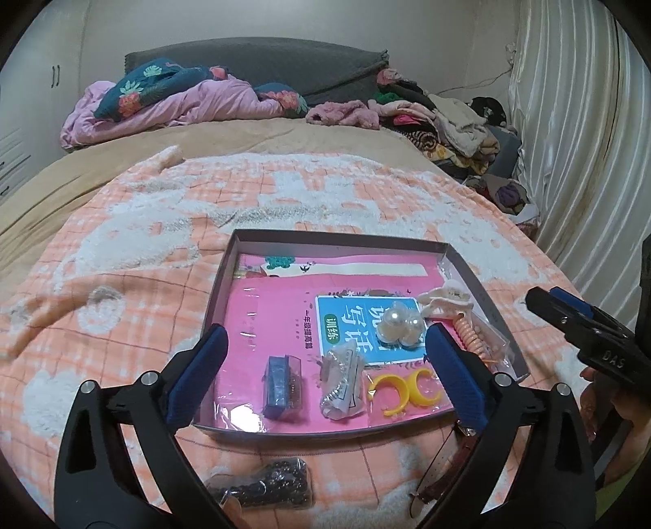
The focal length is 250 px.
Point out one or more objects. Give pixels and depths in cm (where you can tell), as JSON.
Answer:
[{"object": "watch", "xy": [448, 468]}, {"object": "shallow box", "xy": [222, 281], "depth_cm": 23.9}, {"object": "blue packet", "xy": [281, 385], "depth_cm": 15.9}, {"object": "silver chain bag", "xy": [341, 383]}]

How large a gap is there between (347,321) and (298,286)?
70 mm

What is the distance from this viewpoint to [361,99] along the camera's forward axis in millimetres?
1653

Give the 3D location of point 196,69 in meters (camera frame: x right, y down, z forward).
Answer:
(-0.760, -1.127, 1.022)

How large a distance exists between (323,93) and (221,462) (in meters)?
2.028

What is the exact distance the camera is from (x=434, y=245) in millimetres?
341

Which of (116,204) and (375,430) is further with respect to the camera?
(116,204)

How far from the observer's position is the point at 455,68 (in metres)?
1.577

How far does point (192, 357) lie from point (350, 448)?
0.147 m

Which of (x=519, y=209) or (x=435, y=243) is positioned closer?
(x=435, y=243)

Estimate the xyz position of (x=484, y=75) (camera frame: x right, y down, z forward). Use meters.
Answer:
(1.399, -1.606, 1.402)

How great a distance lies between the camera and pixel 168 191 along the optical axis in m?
0.416

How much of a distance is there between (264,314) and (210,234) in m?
0.159

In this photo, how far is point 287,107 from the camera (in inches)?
47.70

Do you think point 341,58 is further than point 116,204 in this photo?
Yes

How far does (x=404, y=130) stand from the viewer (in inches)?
55.35

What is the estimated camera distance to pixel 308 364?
20.8cm

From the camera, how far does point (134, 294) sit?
21.7cm
